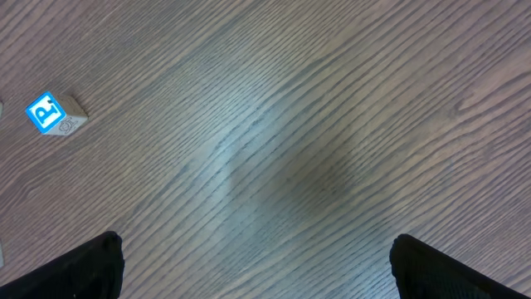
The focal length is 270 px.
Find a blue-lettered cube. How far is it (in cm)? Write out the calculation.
Location: (56, 115)
Edge pixels: (38, 128), (74, 99)
Size in the image = sqrt((74 - 38)**2 + (128 - 99)**2) = 46 px
Real size ~ 4.2 cm
Distance = focal length * real size / size in the image = 270 * 4.2 / 46 = 24.7 cm
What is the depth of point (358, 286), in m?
0.265
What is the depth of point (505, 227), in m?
0.256
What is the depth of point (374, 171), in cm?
26.2
